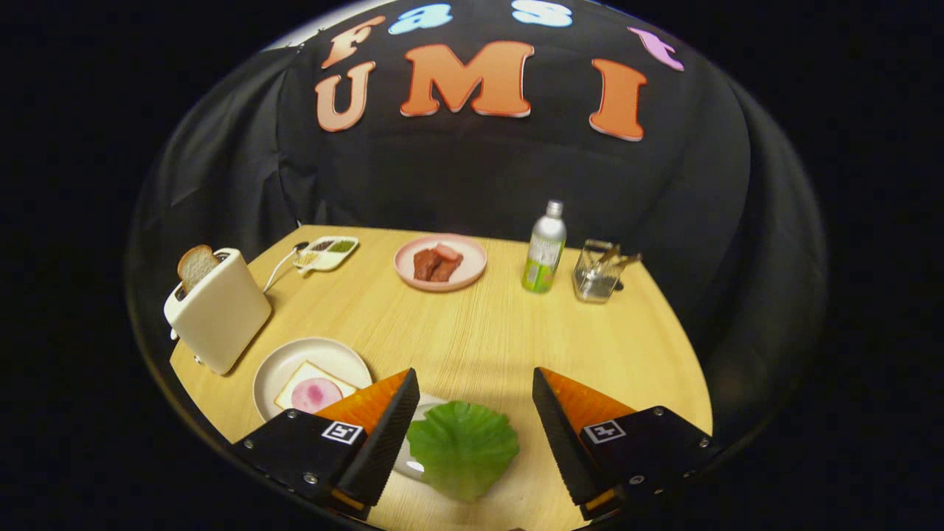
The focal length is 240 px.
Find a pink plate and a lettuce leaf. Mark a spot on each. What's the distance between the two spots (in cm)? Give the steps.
Pink plate: at (463, 244), depth ~ 60.3 cm
Lettuce leaf: at (463, 441), depth ~ 21.0 cm
Offset across the image ~ 30.4 cm
Depth offset = 60.3 - 21.0 = 39.3 cm
Total distance = sqrt(offset across the image**2 + depth offset**2) = sqrt(30.4**2 + 39.3**2) = 49.7 cm
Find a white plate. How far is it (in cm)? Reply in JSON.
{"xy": [329, 355], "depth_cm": 29.9}
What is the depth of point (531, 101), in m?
0.454
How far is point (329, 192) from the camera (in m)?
0.847
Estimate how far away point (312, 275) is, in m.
0.490
